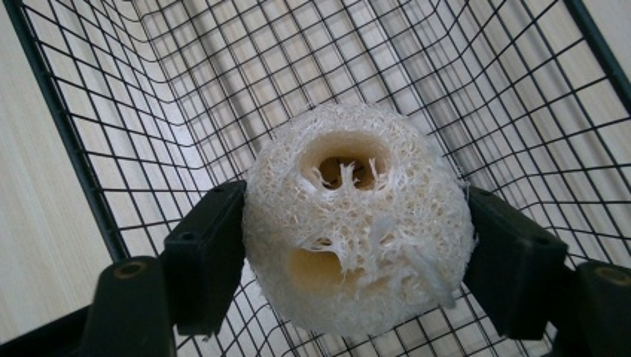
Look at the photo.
Ignore everything else; how wide is the pale loofah sponge?
A. 9 cm B. 5 cm
B

Please report the distance between the lens and the pale loofah sponge.
A. 4 cm B. 2 cm C. 7 cm D. 13 cm
C

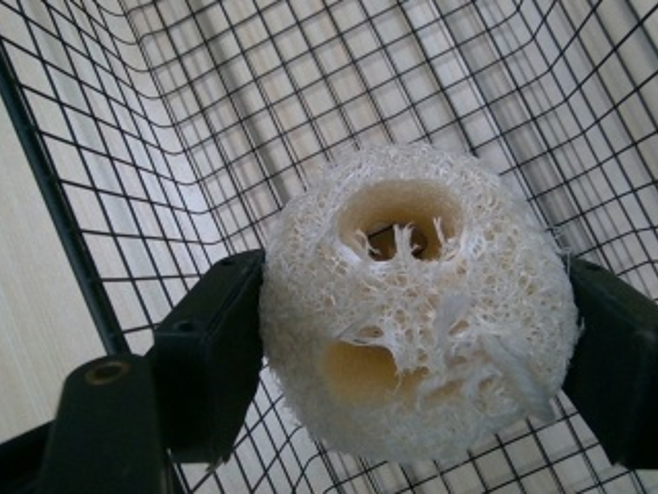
Please report the distance between the lens and the pale loofah sponge.
A. 7 cm B. 12 cm C. 2 cm D. 4 cm
A

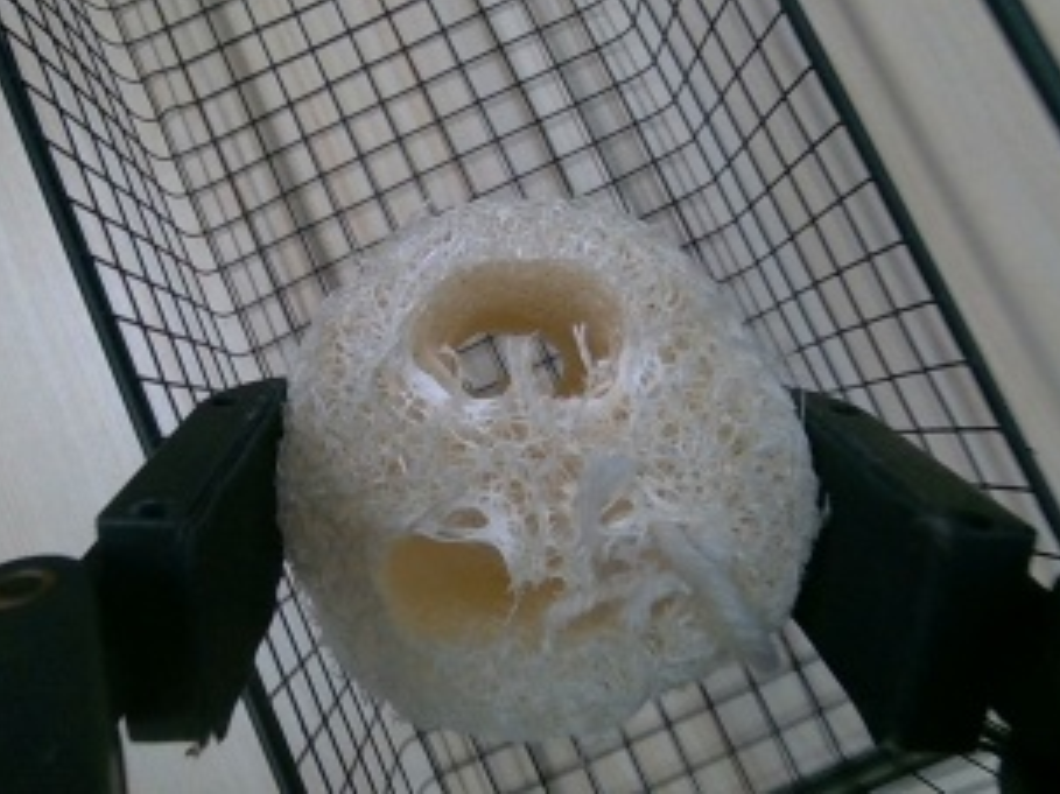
Please report the distance between the lens and the pale loofah sponge.
A. 15 cm B. 7 cm
B

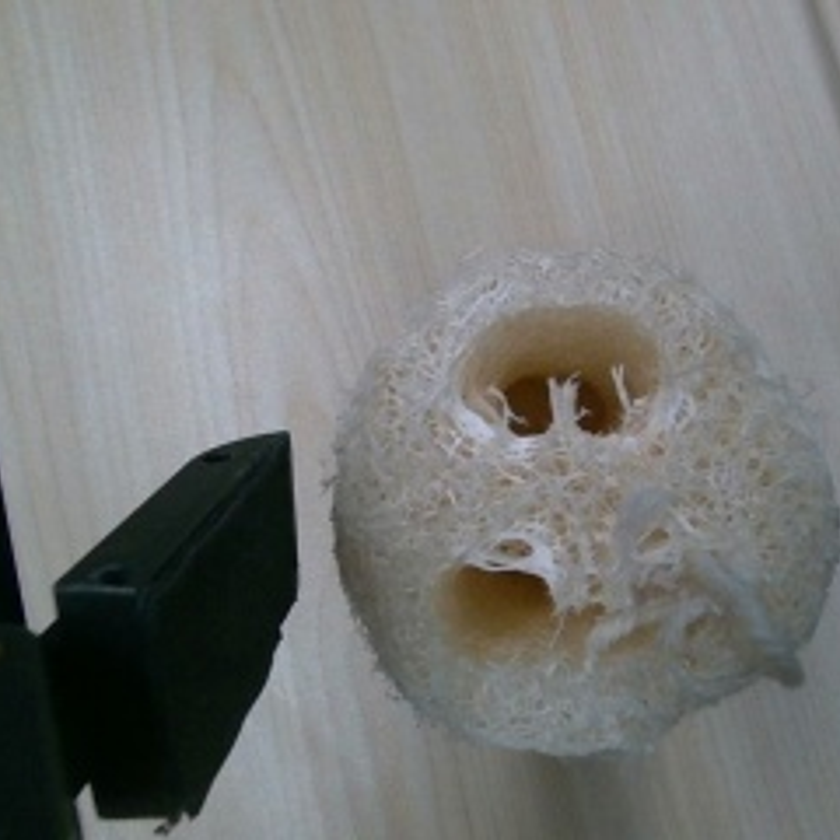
Please report the distance between the lens and the pale loofah sponge.
A. 9 cm B. 14 cm
A

